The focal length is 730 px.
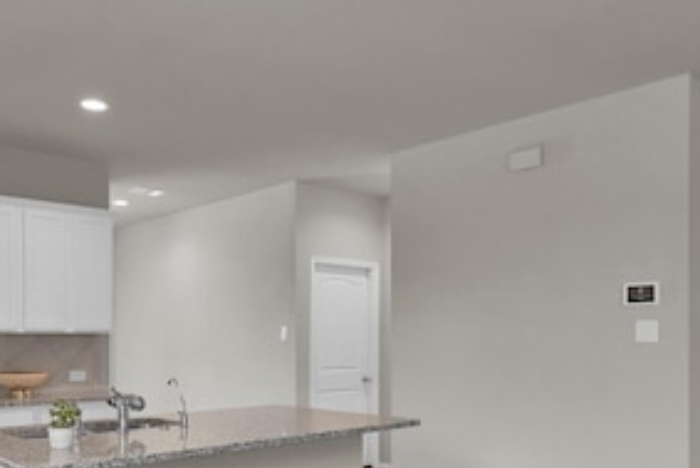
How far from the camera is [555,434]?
14.3 feet

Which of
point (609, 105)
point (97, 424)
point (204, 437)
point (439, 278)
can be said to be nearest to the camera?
point (204, 437)

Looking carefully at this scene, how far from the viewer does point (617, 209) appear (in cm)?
427

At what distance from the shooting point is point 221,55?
3.77 m

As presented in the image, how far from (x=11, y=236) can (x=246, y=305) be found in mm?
2488

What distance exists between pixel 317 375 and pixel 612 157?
11.1ft

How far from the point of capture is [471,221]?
505 cm

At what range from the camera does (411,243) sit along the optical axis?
5.43 metres

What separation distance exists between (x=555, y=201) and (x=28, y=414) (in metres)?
3.65

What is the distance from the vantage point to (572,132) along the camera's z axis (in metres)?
4.53

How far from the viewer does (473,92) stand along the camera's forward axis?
432 cm

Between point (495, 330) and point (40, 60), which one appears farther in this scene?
point (495, 330)

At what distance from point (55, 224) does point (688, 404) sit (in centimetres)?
432

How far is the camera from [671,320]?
13.0 ft

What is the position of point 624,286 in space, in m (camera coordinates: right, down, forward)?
(1.55, 0.31, 4.17)

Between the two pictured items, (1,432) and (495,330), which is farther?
(495,330)

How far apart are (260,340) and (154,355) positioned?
2048 mm

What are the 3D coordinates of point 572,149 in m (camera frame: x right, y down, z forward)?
(1.33, -0.47, 4.52)

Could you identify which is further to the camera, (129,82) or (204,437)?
(129,82)

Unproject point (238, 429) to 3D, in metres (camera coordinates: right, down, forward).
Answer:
(-0.50, 0.89, 3.20)

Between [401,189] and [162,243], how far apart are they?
382 cm

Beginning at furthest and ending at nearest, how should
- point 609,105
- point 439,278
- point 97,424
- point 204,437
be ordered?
point 439,278
point 609,105
point 97,424
point 204,437

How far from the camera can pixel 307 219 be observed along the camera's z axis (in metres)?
6.72
